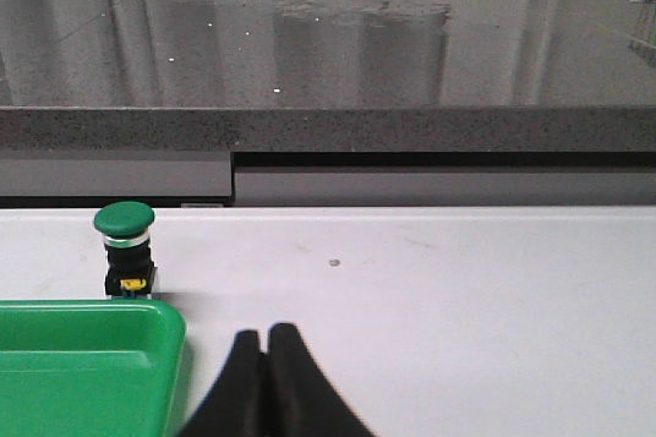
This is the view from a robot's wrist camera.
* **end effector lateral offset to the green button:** left: 3.6 inches
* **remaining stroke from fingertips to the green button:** 10.1 inches
